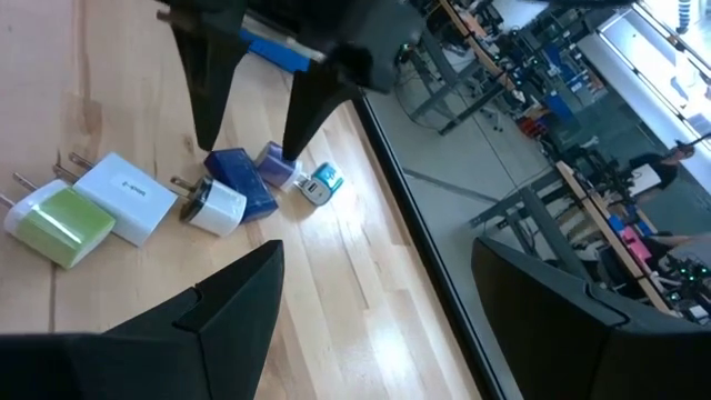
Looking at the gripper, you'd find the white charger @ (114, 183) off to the left in this shot.
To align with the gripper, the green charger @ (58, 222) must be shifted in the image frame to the right.
